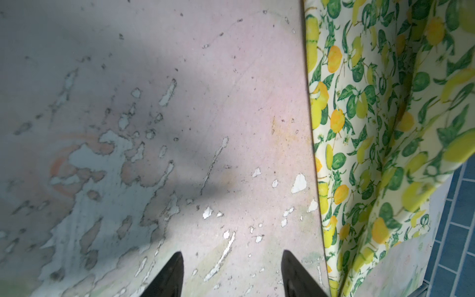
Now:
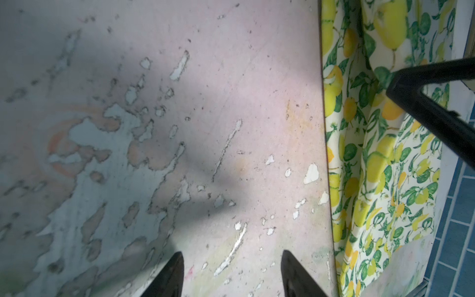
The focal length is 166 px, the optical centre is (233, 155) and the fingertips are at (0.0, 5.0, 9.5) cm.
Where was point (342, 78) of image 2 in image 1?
[327, 92]
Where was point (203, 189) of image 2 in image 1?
[192, 202]
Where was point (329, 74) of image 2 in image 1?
[315, 90]
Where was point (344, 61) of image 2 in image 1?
[329, 76]
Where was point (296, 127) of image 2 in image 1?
[282, 141]
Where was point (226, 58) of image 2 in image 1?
[211, 82]
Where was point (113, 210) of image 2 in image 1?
[108, 223]
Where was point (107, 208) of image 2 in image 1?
[103, 222]
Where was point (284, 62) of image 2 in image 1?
[268, 82]
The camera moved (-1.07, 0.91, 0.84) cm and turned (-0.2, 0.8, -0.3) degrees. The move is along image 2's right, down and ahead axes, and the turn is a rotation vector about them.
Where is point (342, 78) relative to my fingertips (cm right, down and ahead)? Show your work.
Same point in image 1: (327, 92)
Lens distortion: small
Without the rotation = (327, 92) rotated by (0.2, -0.8, 0.3) degrees = (324, 92)
Shift in x = 324 − 342 = -18 px
Pixels from centre = 324 − 233 = 91 px
Depth = (focal length × move right − pixels from centre × move ahead) / shift = (166 × (-1.07) − 91 × 0.84) / (-18) = (-177.62 − 76.44) / (-18) = -254.06 / (-18) = 14.1 cm
Right of the camera ≈ 9.2 cm
Down from the camera ≈ -6.1 cm
Offset = (right, down, depth) − fingertips = (9.2, -6.1, 14.1) − (0.0, 5.0, 9.5) = (9.2, -11.1, 4.6) cm
Would the fingertips close on that exact spot? no
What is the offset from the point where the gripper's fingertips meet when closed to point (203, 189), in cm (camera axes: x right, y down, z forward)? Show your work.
Same point in image 1: (192, 202)
Lens distortion: small
Without the rotation = (192, 202) rotated by (0.2, -0.8, 0.3) degrees = (189, 201)
Shift in x = 189 − 203 = -14 px
Pixels from centre = 189 − 233 = -44 px
Depth = (focal length × move right − pixels from centre × move ahead) / shift = (166 × (-1.07) − (-44) × 0.84) / (-14) = (-177.62 − (-36.96)) / (-14) = -140.66 / (-14) = 10.0 cm
Right of the camera ≈ -1.8 cm
Down from the camera ≈ 1.9 cm
Offset = (right, down, depth) − fingertips = (-1.8, 1.9, 10.0) − (0.0, 5.0, 9.5) = (-1.8, -3.1, 0.5) cm
Would the fingertips close on that exact spot? no
